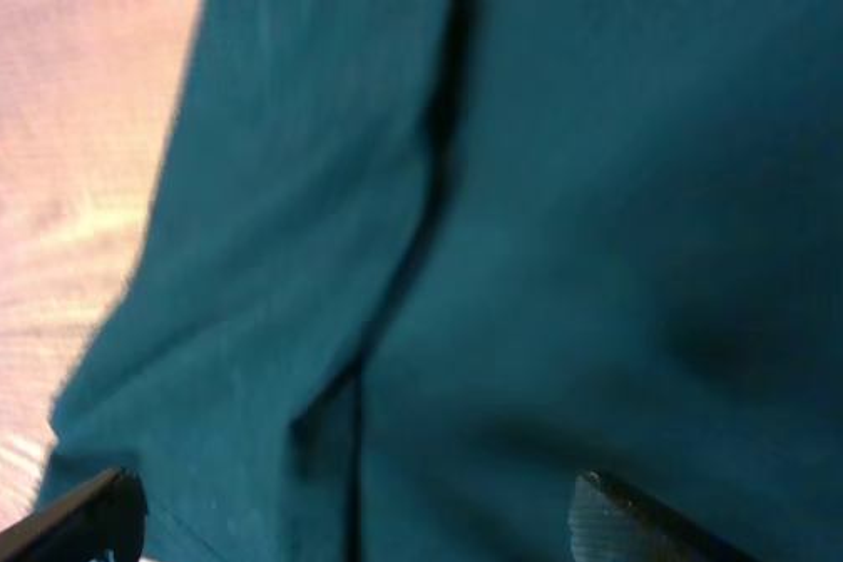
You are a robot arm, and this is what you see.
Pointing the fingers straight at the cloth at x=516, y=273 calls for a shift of 4.2 centimetres to the right and 1.8 centimetres up.
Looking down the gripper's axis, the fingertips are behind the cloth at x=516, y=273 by 6.2 centimetres.
